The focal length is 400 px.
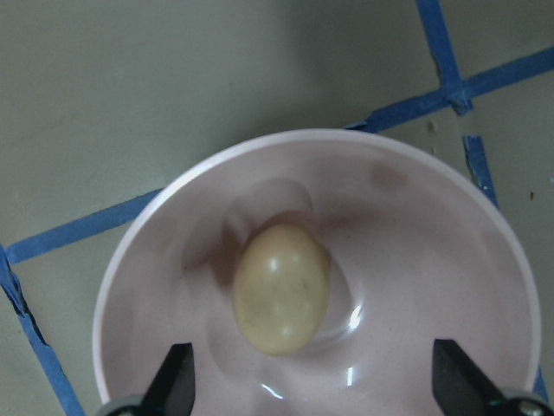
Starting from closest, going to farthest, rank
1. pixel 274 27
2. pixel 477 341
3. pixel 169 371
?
1. pixel 169 371
2. pixel 477 341
3. pixel 274 27

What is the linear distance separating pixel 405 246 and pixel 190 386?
104 mm

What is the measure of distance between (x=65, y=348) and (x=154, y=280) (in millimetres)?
95

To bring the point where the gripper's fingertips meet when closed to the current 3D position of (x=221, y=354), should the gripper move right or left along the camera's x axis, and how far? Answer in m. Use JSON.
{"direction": "left", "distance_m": 0.040}

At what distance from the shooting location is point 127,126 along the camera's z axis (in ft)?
0.616

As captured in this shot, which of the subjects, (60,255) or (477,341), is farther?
(60,255)

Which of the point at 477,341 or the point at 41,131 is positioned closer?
the point at 477,341

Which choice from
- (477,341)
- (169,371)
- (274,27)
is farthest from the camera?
(274,27)

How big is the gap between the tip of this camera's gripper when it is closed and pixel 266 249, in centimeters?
4.6

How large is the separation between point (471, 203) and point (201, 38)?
0.134 meters

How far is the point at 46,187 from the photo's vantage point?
0.192 m

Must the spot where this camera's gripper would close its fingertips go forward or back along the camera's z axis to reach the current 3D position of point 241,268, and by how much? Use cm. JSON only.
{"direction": "forward", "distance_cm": 1.9}

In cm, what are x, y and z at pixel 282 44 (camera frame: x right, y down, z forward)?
(0.2, -7.5, 18.2)

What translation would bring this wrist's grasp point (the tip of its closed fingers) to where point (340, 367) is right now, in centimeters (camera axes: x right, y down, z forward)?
(1.7, 1.9, 3.5)

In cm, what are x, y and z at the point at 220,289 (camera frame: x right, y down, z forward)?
(-2.8, 3.8, 18.9)

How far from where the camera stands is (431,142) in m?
0.191

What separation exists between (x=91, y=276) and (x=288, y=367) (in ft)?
0.353

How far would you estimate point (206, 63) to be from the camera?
0.183 meters

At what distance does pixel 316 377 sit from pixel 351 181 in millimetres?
99

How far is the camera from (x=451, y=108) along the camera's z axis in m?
0.188

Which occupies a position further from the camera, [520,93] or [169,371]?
[520,93]

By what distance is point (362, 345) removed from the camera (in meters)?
0.195

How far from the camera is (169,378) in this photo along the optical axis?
122 millimetres

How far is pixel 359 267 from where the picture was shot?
191mm

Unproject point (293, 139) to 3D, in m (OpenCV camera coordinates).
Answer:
(0.004, -0.021, 0.121)

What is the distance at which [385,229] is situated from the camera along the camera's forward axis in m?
0.178

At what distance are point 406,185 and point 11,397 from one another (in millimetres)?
227
